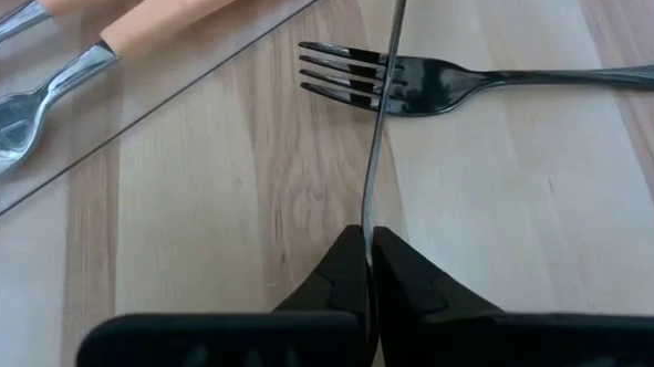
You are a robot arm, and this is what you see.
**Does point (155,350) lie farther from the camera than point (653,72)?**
no

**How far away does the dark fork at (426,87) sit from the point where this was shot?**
~4.8 inches

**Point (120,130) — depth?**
~4.6 inches

